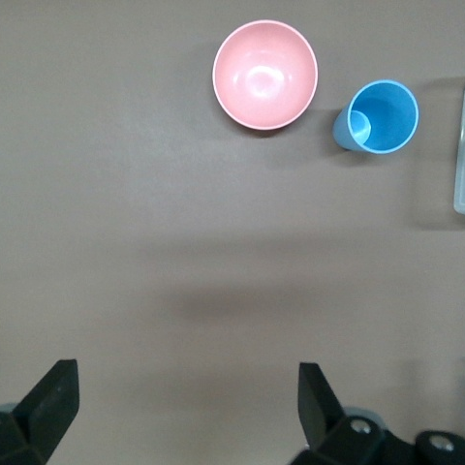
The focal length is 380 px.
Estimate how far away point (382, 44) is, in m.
0.524
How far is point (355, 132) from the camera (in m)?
0.532
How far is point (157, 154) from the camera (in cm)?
54.7
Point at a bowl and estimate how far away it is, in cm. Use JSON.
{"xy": [264, 73], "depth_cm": 51.6}
